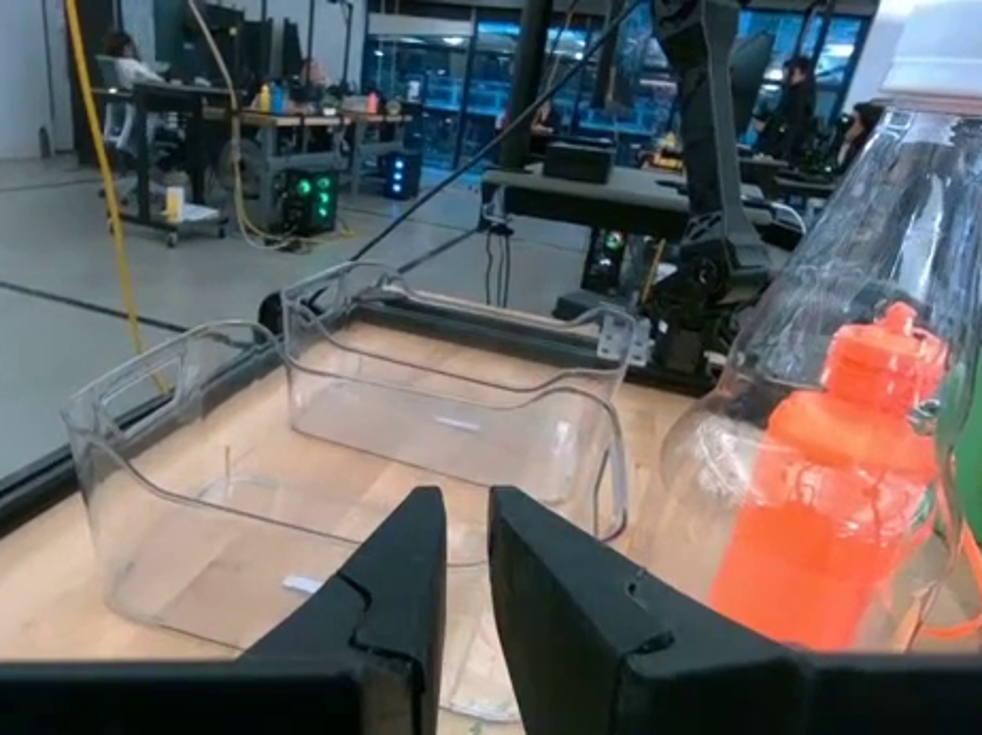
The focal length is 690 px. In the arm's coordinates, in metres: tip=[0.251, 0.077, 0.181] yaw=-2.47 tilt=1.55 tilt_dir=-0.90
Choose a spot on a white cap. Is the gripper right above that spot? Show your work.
White cap: pixel (976, 52)
Going straight down, the gripper lands: below the picture
Offset right in the picture ≈ 0.110 m
Offset up in the picture ≈ 0.075 m
Picture right, in the arm's axes = (cos(yaw), sin(yaw)) = (cos(-2.47), sin(-2.47)) = (-0.783, -0.622)
Picture up, in the arm's axes = (-sin(yaw), cos(yaw)) = (0.622, -0.783)
Move = offset right × picture right + offset up × picture up = 0.110 × (-0.783, -0.622) + 0.075 × (0.622, -0.783) = (-0.039, -0.127) m
Goal = tip + move = (0.251, 0.077) + (-0.039, -0.127) = (0.212, -0.050) m
Distance to move = √((-0.039)² + (-0.127)²) = 0.133 m
Lined up (within 0.02 m)? 0.133 ≥ 0.02, so no
